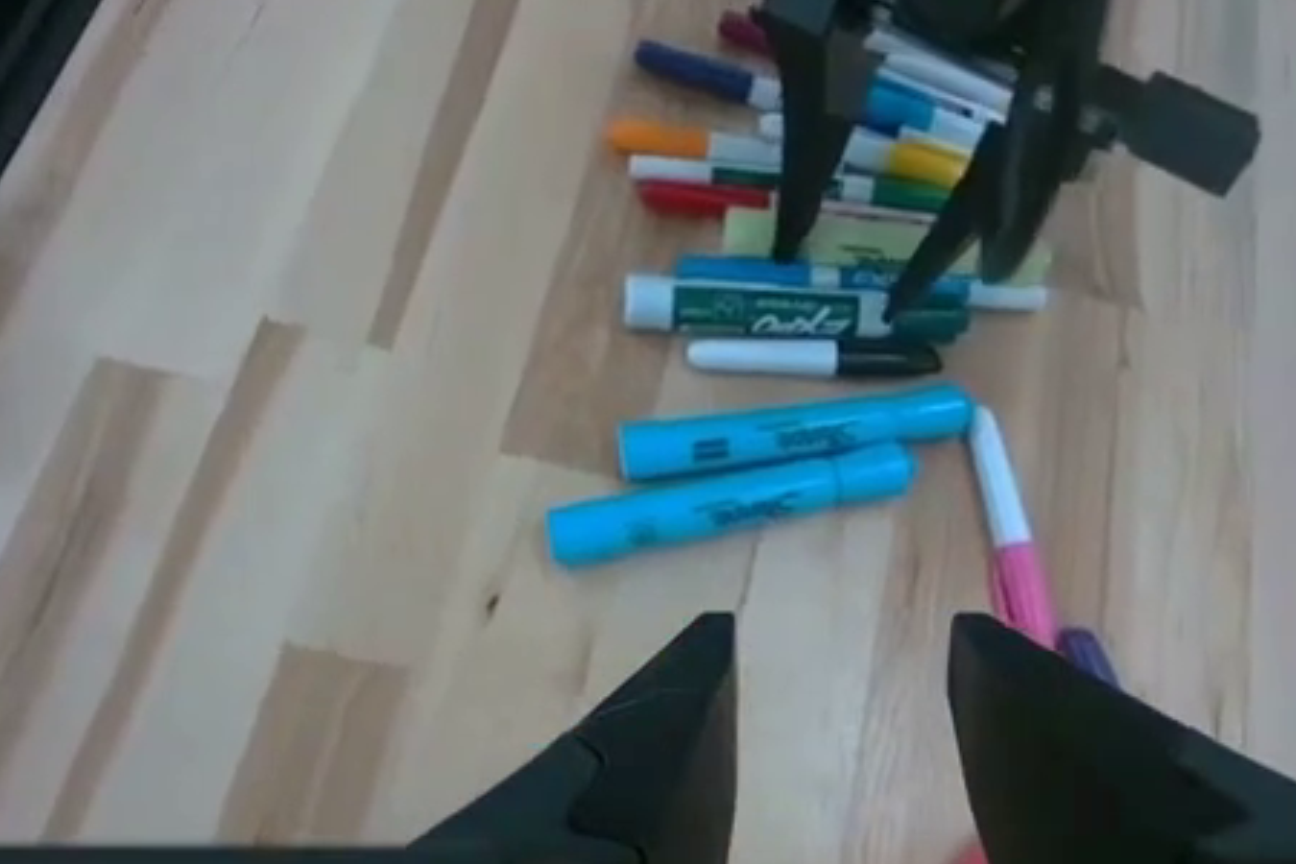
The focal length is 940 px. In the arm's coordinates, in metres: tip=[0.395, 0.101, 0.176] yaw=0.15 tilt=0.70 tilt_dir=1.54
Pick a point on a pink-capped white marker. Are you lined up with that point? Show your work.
Pink-capped white marker: at (1009, 522)
Spot straight below the gripper: (696, 741)
Error right in the picture ≈ 0.103 m
Error up in the picture ≈ 0.071 m
Picture right, in the arm's axes = (cos(yaw), sin(yaw)) = (cos(0.15), sin(0.15)) = (0.989, 0.149)
Picture up, in the arm's axes = (-sin(yaw), cos(yaw)) = (-0.149, 0.989)
Move = error right × picture right + error up × picture up = 0.103 × (0.989, 0.149) + 0.071 × (-0.149, 0.989) = (0.091, 0.086) m
Target = tip + move = (0.395, 0.101) + (0.091, 0.086) = (0.486, 0.187) m
Distance to move = √(0.091² + 0.086²) = 0.125 m
Lined up (within 0.02 m)? 0.125 ≥ 0.02, so no
